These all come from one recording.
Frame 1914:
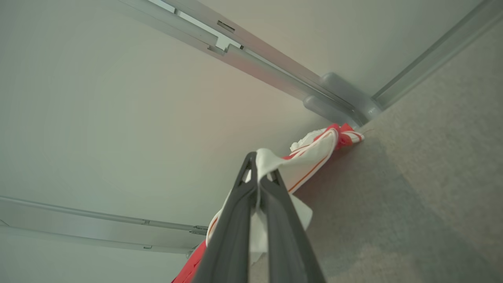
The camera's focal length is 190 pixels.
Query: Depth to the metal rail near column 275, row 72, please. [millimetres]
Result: 399
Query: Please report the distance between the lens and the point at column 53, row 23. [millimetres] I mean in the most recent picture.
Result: 303
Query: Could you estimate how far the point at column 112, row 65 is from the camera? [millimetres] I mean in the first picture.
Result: 362
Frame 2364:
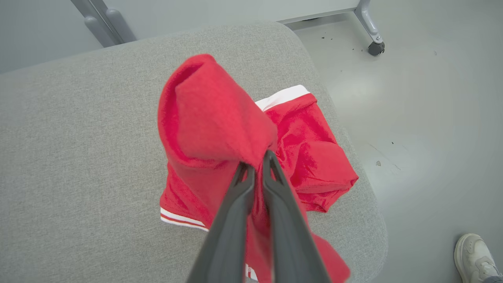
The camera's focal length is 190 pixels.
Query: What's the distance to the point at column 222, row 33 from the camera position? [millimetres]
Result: 368
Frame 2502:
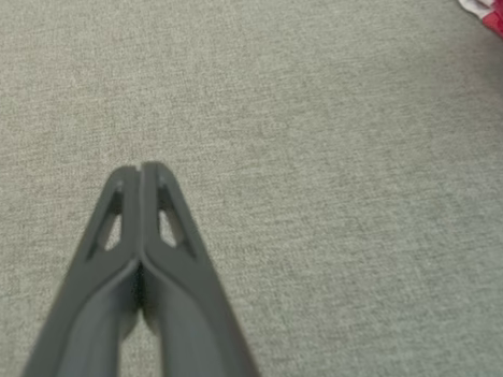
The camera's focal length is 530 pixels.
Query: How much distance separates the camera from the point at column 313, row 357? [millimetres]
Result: 160
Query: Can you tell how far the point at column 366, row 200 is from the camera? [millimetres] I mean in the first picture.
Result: 130
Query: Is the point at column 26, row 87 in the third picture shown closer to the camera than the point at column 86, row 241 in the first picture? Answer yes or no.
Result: Yes
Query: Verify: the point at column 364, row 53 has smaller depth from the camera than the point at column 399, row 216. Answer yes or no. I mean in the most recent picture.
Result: No
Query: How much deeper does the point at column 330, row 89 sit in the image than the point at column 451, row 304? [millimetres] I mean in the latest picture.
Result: 54
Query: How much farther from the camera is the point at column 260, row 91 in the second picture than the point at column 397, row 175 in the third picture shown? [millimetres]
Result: 128
